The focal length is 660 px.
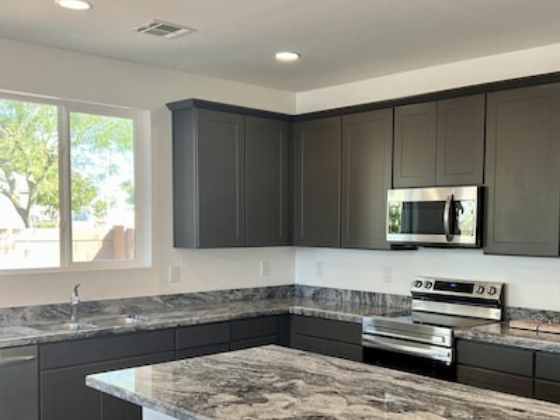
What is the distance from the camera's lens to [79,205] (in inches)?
180

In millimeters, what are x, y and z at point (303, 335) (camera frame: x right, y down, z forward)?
(176, 919, 4817)

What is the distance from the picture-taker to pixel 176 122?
4.90 meters

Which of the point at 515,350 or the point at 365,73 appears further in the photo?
the point at 365,73

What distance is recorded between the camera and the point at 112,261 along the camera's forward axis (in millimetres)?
4712

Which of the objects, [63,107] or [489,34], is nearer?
[489,34]

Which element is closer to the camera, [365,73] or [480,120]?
[480,120]

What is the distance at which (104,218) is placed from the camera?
4687mm

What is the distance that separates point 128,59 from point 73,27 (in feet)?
2.55

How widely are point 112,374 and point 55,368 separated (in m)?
1.27

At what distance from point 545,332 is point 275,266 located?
8.19ft

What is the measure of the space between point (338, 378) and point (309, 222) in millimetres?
2660

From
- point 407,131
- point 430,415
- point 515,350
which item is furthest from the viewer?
point 407,131

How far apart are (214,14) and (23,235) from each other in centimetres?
189

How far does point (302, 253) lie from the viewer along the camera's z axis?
5669 mm

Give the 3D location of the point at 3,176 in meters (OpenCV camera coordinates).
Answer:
(-1.70, -0.20, 4.25)

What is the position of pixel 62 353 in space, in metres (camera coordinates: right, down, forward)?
(-1.23, 0.81, 3.81)

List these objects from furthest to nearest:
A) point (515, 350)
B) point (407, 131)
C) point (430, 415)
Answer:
point (407, 131) → point (515, 350) → point (430, 415)

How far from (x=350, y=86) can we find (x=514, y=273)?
79.0 inches

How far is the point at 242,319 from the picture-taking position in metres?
4.64

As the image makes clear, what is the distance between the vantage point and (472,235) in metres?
4.00

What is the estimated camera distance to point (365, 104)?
476 centimetres

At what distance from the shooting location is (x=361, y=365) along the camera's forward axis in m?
2.80
